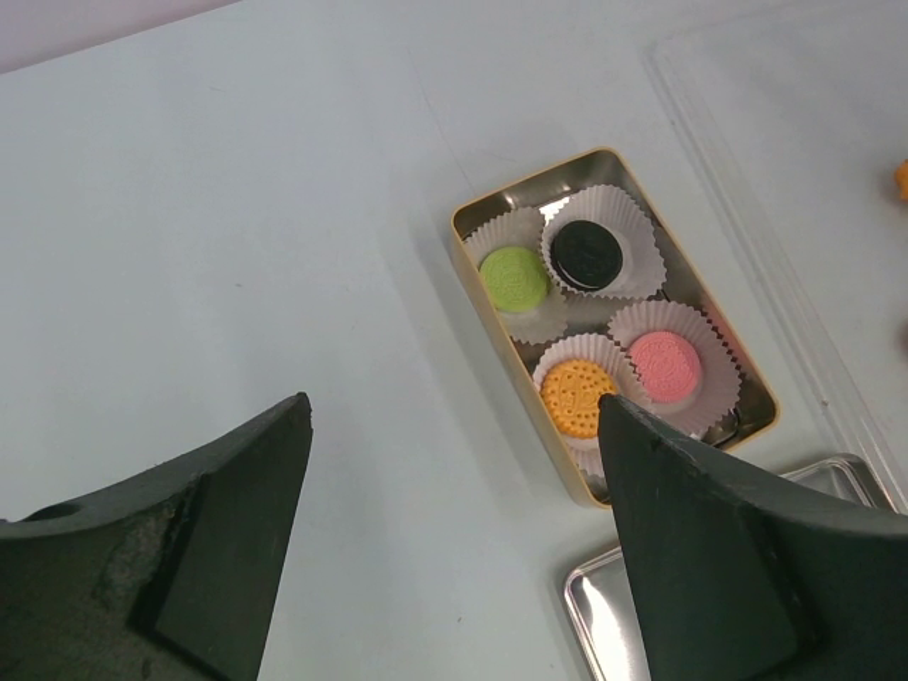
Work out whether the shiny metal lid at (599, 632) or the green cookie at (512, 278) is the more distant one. green cookie
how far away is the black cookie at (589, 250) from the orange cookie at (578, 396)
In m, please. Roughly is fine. 0.09
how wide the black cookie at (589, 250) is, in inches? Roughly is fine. 2
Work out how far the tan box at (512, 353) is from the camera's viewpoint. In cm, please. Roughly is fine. 31
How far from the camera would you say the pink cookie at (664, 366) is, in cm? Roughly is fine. 33
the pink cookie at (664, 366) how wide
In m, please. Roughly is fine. 0.04
